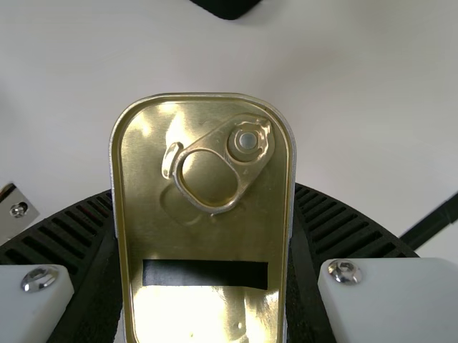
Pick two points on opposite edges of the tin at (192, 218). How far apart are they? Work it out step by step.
Real span ≈ 5.3 cm
Edge pixels: (115, 218), (292, 218)
Span in the image = 292 - 115 = 177 px
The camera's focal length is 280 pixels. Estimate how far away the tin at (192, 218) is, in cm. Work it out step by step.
Depth = focal length × real span / span in the image = 280 × 5.3 / 177 = 8.4 cm
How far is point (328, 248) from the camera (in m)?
0.079
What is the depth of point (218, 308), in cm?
8.9
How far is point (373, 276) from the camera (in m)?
0.062
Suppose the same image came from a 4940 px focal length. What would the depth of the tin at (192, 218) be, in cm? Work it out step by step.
Depth = focal length × real span / span in the image = 4940 × 5.3 / 177 = 147.9 cm
